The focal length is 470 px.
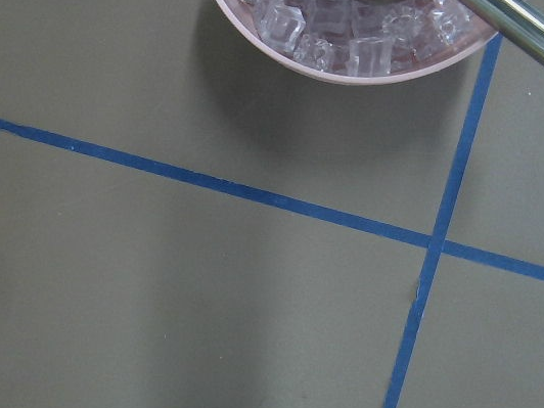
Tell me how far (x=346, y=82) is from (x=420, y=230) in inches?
5.61

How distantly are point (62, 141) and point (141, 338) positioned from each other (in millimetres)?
167

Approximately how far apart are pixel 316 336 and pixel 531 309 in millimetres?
160

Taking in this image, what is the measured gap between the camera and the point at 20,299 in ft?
1.223

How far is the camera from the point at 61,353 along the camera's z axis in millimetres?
373

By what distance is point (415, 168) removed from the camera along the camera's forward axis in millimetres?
356

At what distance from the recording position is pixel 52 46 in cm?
36.4

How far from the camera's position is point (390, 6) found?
11.84 inches

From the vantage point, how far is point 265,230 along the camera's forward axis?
362mm

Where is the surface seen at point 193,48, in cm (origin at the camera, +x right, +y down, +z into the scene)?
(-6.0, -12.0, 36.0)

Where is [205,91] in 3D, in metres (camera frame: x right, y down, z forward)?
(-0.052, -0.087, 0.360)

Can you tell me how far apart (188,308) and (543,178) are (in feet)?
0.930

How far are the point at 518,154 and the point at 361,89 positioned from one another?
0.412ft

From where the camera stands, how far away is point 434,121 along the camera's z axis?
35.4cm

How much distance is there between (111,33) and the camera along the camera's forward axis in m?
0.362

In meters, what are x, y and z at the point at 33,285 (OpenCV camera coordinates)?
(-0.190, 0.065, 0.372)

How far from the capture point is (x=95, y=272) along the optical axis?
1.213ft

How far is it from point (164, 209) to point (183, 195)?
0.061 feet
